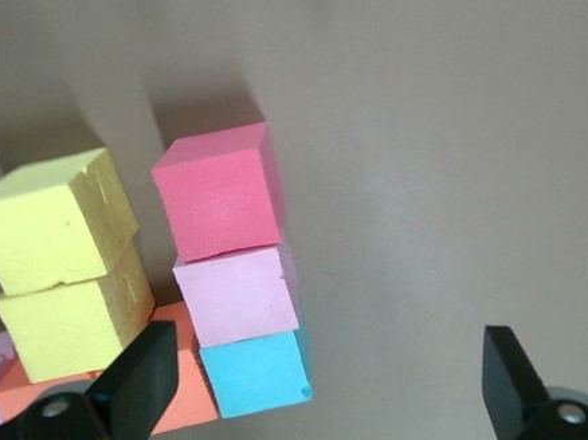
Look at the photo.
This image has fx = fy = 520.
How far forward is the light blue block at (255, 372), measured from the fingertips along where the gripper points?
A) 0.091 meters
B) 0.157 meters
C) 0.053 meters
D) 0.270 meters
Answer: B
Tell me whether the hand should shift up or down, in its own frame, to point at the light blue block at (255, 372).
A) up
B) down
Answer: B
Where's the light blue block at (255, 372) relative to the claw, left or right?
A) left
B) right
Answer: A
